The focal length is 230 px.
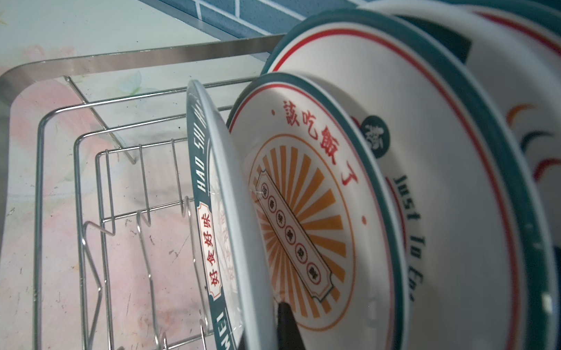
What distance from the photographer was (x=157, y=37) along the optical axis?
301 mm

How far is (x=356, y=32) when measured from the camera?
0.320 ft

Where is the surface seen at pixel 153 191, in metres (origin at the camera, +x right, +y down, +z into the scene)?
(-0.136, 0.017, 0.240)

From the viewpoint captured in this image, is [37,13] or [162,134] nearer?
[162,134]

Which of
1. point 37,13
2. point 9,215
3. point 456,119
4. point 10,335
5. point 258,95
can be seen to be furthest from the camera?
point 37,13

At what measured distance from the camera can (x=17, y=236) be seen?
205 mm

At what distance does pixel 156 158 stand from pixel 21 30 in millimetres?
231

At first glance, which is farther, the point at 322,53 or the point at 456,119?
the point at 322,53

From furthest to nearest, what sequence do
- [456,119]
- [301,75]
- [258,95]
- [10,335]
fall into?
[10,335] > [258,95] > [301,75] > [456,119]

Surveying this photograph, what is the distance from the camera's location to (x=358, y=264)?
0.109m

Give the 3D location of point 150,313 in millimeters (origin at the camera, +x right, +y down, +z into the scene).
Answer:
(-121, 120, 206)

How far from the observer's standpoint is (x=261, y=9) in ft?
0.981

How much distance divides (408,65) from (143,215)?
24.8 cm

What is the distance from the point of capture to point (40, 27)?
277mm

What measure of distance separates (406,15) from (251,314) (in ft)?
0.366

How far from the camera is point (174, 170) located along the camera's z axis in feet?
0.824

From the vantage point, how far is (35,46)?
26.8 centimetres

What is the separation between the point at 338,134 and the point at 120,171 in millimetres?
239

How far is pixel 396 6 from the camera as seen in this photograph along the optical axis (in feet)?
0.309

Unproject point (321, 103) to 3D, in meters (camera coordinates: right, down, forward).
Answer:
(0.018, -0.030, 0.109)

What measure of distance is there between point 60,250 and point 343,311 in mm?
259

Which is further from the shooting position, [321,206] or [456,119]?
[321,206]

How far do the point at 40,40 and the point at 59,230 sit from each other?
0.226m
